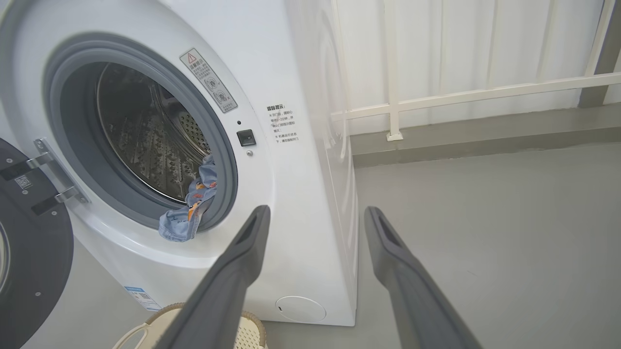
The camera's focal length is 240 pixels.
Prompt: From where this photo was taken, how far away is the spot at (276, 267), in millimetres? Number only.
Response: 420

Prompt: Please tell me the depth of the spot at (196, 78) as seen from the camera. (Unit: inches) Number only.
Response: 11.5

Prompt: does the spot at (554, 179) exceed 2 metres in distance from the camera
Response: no

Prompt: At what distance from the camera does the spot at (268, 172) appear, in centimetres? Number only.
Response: 34.2

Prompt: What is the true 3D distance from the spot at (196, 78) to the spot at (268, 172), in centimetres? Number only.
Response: 15.2

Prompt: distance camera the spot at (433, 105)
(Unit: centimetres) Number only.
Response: 94.4

